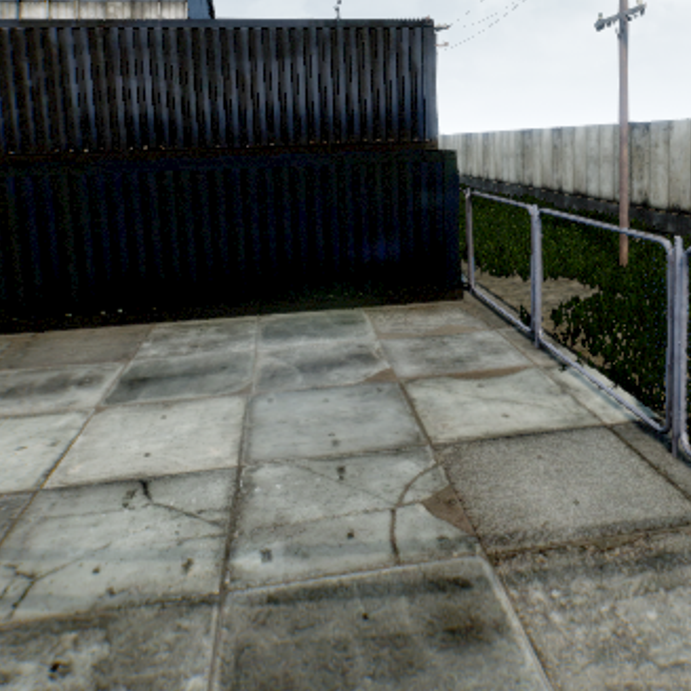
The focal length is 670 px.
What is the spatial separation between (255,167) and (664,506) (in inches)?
360

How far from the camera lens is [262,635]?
197 inches

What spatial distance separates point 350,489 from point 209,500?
1298 mm

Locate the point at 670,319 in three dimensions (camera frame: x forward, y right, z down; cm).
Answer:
(648, 324, -27)

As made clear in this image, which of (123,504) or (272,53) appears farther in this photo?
(272,53)

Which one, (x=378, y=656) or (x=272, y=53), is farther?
(x=272, y=53)

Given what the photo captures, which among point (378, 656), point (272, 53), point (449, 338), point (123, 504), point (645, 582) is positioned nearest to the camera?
point (378, 656)

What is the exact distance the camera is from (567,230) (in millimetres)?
21338

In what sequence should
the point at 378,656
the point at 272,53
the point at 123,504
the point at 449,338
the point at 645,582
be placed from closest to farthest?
the point at 378,656, the point at 645,582, the point at 123,504, the point at 449,338, the point at 272,53

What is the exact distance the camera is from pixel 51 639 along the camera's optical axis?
516 centimetres

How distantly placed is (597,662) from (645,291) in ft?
34.7

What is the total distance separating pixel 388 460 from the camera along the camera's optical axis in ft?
23.7

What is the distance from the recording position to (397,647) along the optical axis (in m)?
4.76

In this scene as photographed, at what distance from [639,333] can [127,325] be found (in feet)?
29.6

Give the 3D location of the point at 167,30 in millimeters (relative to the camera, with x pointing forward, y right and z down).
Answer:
(13876, -3803, -6774)

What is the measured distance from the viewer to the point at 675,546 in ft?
17.9

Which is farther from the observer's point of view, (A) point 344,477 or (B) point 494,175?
(B) point 494,175

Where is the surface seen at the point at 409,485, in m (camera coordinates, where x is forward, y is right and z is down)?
(6.70, 0.64, 1.26)

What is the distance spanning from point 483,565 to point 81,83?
13.1m

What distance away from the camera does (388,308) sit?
1320cm

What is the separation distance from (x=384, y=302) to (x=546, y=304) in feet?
10.9

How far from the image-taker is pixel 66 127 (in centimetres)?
1431

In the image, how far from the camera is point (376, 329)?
11840mm
